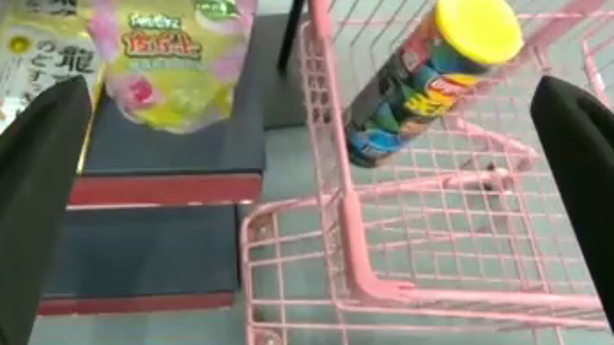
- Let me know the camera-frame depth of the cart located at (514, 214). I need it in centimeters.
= 123.7
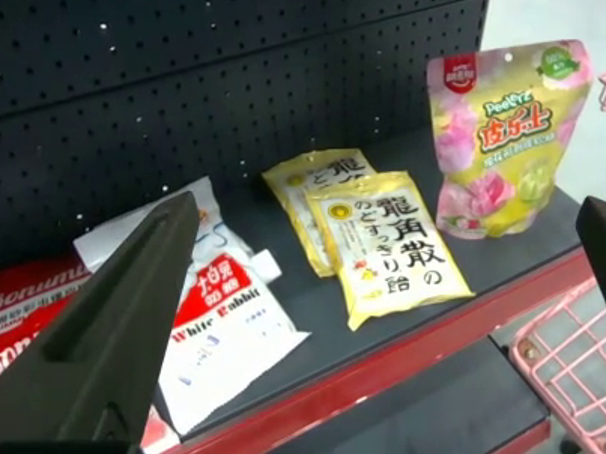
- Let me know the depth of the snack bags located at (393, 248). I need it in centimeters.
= 51.3
